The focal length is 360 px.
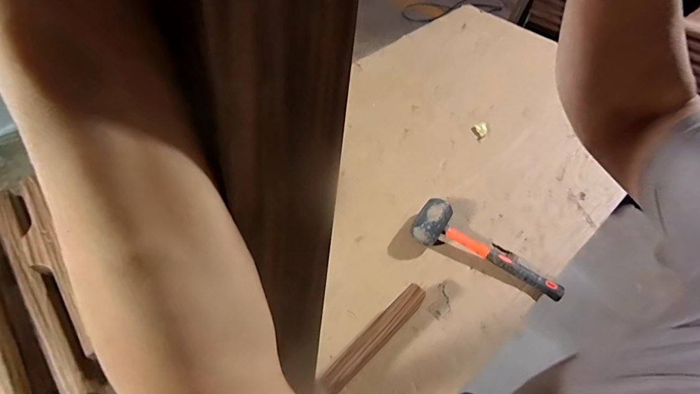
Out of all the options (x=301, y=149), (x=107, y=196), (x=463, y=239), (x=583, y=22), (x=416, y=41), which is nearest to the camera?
(x=107, y=196)

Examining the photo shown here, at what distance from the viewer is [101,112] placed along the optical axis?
128 mm

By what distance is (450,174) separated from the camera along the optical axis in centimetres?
102.8

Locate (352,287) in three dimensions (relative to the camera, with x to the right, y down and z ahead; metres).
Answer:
(0.005, 0.206, 0.828)

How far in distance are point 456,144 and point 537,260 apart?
0.416 meters

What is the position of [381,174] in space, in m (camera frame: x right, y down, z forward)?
(0.089, -0.063, 1.025)

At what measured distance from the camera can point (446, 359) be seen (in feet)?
2.389

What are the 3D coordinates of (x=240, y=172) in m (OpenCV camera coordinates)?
(-0.054, -0.012, 0.179)

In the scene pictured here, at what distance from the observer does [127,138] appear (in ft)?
0.448

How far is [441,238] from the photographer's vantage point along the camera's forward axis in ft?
2.944

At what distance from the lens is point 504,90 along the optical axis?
1298mm

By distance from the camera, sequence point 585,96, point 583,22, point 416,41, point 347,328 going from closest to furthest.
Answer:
point 583,22, point 585,96, point 347,328, point 416,41

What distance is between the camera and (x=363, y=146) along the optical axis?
3.604 ft

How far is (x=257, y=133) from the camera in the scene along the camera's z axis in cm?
17.1

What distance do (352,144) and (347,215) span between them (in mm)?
248

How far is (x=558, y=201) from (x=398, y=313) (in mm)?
584

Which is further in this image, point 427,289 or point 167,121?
point 427,289

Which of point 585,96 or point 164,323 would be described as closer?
point 164,323

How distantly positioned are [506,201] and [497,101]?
43.8cm

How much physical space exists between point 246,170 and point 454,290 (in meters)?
0.737

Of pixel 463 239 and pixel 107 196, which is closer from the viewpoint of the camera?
pixel 107 196

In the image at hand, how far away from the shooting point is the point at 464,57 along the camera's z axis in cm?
145.0

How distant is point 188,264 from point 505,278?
0.803 meters
